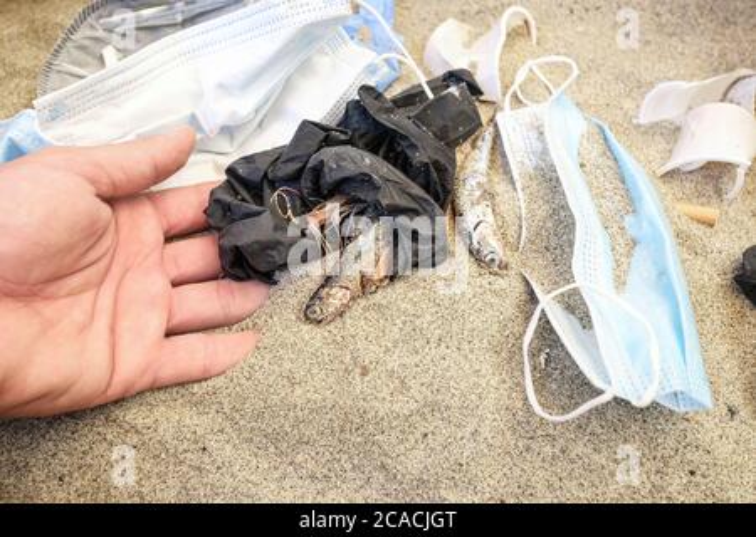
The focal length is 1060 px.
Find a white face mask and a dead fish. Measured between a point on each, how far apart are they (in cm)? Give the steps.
White face mask: pixel (296, 104), depth: about 53.2 cm
Dead fish: pixel (479, 205), depth: about 50.5 cm
Gap in the image plane: about 10.4 cm
Depth gap = 53.2 - 50.5 = 2.7 cm
Straight-line distance = sqrt(gap in the image plane^2 + depth gap^2) = sqrt(10.4^2 + 2.7^2) = 10.7 cm
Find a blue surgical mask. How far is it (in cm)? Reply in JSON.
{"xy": [651, 292], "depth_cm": 47.0}
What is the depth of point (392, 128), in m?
0.49
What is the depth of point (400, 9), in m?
0.63
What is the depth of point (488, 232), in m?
0.49
